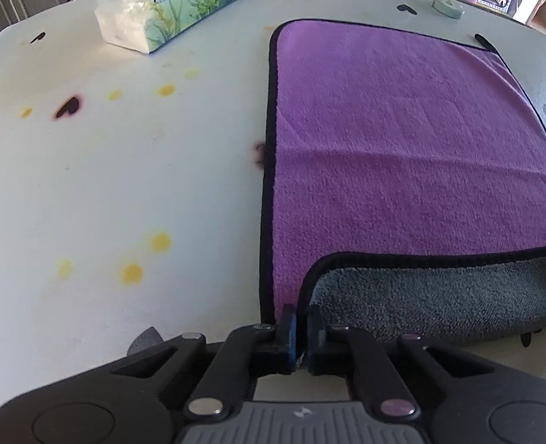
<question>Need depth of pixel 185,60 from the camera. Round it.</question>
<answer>27 cm</answer>
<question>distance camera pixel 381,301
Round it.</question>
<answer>15 cm</answer>
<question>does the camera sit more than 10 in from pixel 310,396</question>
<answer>No</answer>
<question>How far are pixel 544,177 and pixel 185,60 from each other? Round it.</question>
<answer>35 cm</answer>
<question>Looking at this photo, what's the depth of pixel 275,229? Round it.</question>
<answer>19 cm</answer>
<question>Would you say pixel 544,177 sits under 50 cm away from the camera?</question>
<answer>Yes</answer>
